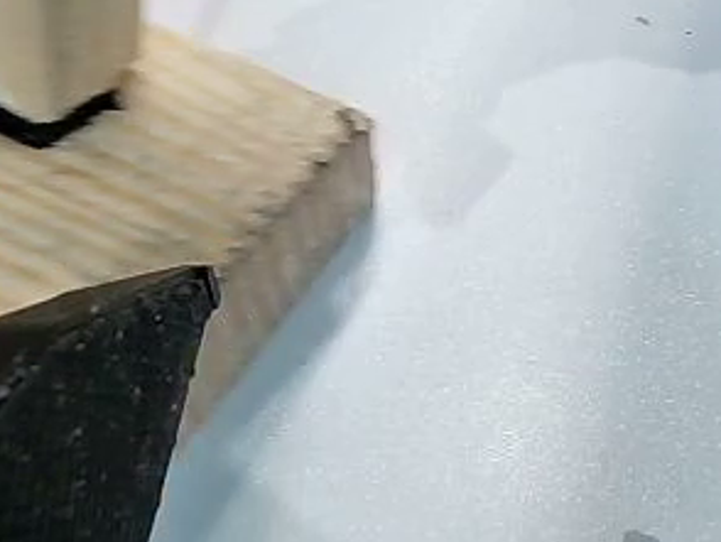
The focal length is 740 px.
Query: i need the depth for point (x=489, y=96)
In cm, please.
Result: About 17.6 cm.
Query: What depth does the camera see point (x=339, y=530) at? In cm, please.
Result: It's 11.2 cm away.
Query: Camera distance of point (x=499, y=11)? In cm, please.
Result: Its depth is about 19.7 cm.
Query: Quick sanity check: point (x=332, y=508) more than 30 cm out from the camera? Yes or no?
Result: No
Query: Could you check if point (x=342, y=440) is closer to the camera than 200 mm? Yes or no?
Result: Yes
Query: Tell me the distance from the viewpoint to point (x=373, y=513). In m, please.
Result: Depth: 0.114 m.
